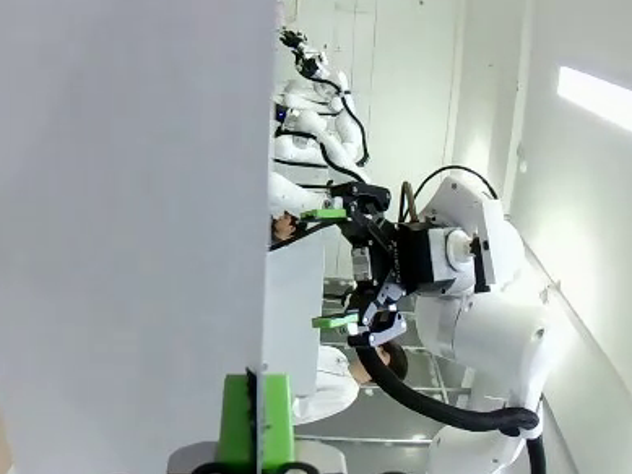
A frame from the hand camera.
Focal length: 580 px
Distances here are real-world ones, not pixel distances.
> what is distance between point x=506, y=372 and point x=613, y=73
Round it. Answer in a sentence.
Measured point to point, point x=506, y=372 and point x=613, y=73 are 2.6 meters apart.
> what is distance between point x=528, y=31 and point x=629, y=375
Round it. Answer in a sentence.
Measured point to point, point x=528, y=31 and point x=629, y=375 are 2.4 meters apart.
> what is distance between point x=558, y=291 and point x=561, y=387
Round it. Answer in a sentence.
Measured point to point, point x=558, y=291 and point x=561, y=387 are 0.6 meters apart.
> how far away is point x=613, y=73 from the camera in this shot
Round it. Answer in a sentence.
Seen from the camera, point x=613, y=73 lies at a depth of 2.6 meters.
